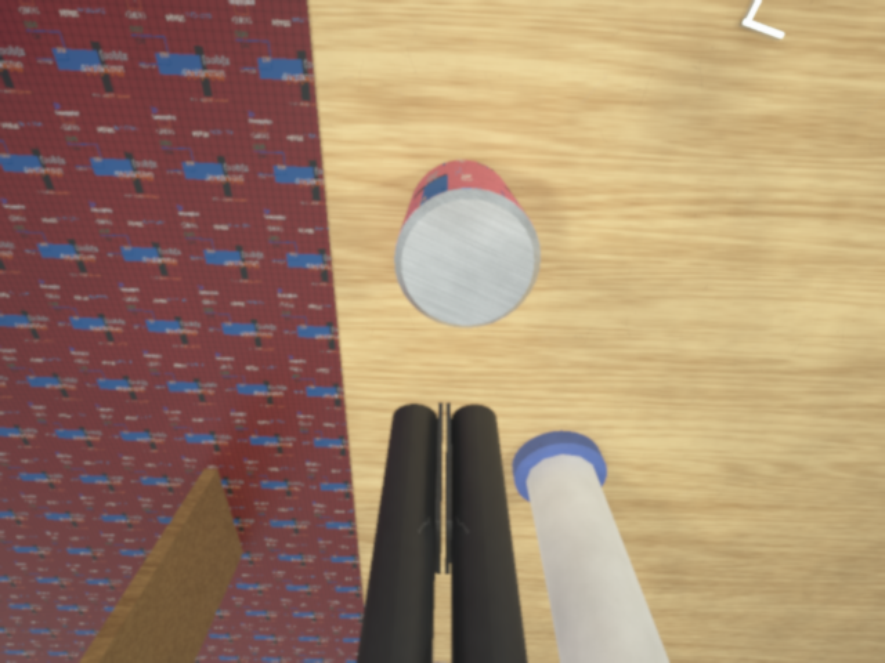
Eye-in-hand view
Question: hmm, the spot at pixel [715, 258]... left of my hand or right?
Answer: Right

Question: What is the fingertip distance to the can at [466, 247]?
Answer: Around 0.120m

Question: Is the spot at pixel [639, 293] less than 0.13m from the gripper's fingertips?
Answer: No

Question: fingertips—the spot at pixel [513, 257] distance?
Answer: Around 0.124m

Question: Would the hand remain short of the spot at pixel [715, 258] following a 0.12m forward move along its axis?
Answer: Yes

